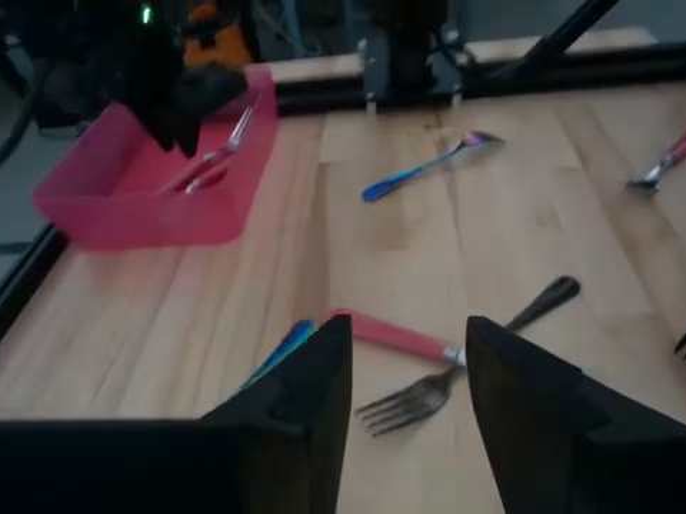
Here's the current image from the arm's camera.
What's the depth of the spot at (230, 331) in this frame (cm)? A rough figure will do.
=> 37 centimeters.
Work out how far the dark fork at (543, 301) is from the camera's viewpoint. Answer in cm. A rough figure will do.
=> 34 centimeters.
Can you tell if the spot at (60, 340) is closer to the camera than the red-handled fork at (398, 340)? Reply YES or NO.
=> NO.
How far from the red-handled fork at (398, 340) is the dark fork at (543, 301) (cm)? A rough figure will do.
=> 12 centimeters.
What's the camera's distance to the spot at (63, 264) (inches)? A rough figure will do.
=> 18 inches.
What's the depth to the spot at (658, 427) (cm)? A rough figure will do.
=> 6 centimeters.
